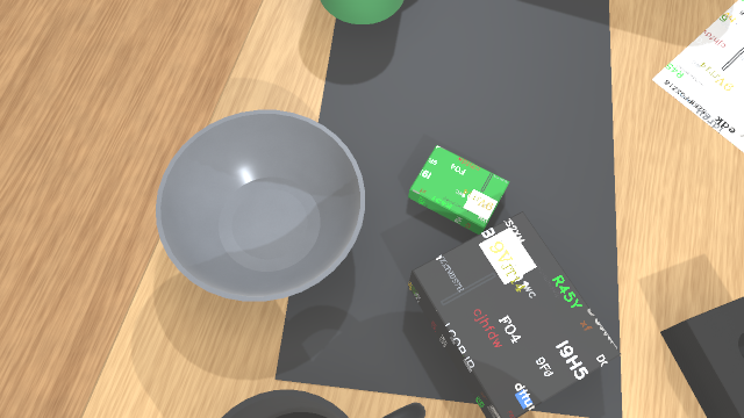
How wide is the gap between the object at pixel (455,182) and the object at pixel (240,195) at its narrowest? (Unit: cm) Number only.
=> 4.0
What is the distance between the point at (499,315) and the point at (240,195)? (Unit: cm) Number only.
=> 18.8
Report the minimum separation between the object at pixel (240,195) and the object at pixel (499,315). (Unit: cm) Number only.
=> 3.8
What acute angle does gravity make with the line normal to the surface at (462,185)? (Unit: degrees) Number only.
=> 0
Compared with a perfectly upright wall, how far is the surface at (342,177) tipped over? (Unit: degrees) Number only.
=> 28
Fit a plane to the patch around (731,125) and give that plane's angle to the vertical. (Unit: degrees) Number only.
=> 90
